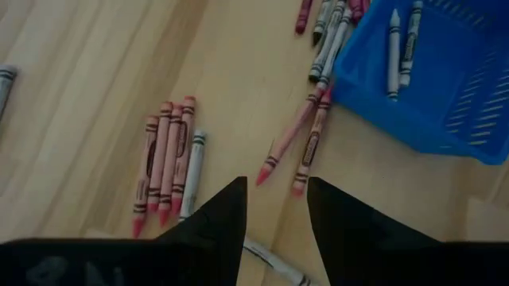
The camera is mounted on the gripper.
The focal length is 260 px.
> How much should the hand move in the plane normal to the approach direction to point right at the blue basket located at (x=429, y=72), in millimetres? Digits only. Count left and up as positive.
(-138, 39)
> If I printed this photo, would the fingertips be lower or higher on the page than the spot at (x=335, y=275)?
higher
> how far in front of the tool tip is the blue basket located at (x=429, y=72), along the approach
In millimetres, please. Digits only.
130
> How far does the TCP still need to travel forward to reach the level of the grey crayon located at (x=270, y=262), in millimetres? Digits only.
50
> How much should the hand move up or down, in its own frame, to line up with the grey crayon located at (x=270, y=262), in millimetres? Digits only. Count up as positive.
-88
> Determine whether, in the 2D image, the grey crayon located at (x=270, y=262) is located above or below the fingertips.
below
